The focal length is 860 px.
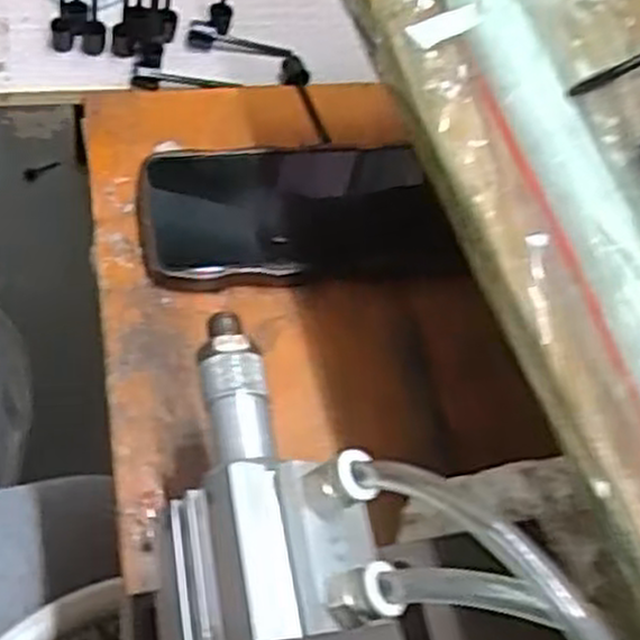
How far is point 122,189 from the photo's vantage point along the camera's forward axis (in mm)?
423

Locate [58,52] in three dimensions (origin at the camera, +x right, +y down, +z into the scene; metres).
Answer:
(-0.152, -0.157, 0.469)

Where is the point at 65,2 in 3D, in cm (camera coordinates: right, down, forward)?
(-15.2, -19.1, 48.1)

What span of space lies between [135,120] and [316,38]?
0.447 feet

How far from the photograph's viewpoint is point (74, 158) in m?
1.300

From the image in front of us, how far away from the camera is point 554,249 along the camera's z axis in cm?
27.2

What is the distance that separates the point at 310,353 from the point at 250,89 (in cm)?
17.2

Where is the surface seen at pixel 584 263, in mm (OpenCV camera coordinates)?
(74, -18, 267)

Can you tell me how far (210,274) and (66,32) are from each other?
18.1 cm

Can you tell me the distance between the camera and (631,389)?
24.7cm

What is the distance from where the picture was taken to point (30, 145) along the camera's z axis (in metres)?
1.316

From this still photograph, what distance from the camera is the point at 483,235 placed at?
0.934ft

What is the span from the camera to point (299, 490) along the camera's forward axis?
26.4 centimetres

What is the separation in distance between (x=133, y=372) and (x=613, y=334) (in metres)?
0.202

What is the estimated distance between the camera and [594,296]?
26.2 cm

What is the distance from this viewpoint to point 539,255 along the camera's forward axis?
0.274 m

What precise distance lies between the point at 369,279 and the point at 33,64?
0.230m

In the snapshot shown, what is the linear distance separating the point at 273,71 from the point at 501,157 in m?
0.238
